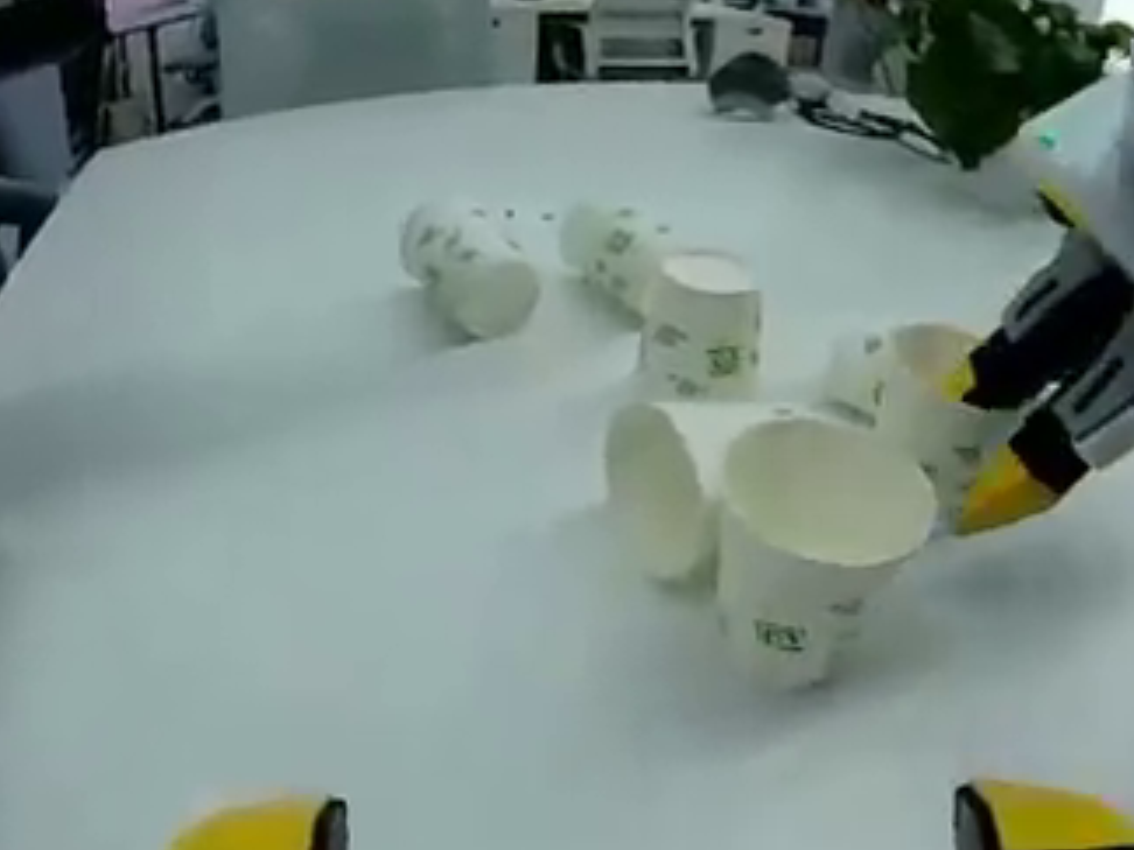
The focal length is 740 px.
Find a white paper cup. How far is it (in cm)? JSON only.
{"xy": [663, 449], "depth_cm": 28.8}
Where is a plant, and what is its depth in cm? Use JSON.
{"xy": [995, 54], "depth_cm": 64.4}
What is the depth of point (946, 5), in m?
0.676
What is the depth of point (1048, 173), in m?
0.212
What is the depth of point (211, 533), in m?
0.302
